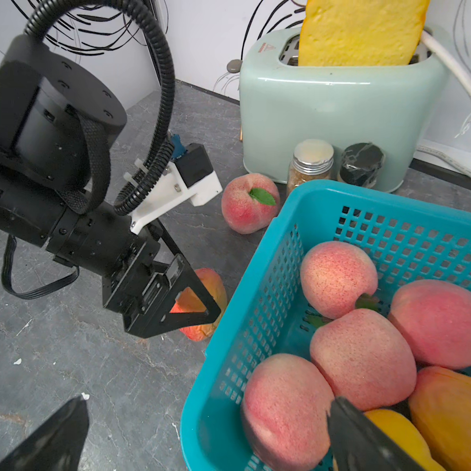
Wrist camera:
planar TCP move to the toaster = Right by 145 millimeters and up by 72 millimeters.
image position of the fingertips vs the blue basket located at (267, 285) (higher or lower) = Lower.
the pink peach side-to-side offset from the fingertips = Right by 52 millimeters.
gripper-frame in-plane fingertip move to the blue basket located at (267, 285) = Right by 54 millimeters and down by 61 millimeters.
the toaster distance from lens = 292 millimeters.
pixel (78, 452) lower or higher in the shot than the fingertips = Lower.
